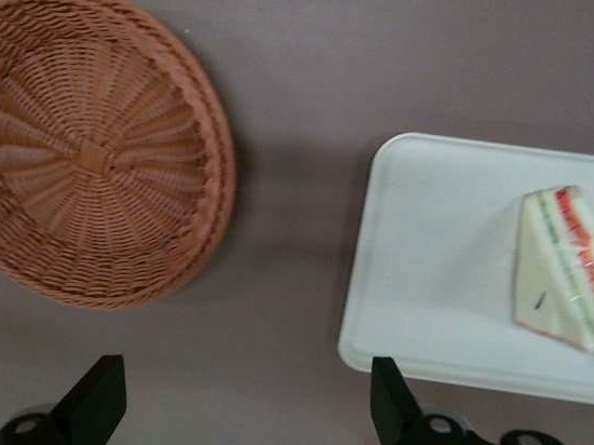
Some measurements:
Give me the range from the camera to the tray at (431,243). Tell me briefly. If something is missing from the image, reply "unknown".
Looks like 428 mm.

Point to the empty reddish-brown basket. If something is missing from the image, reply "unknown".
(75,145)

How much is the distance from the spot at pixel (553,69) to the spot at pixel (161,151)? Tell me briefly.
361 mm

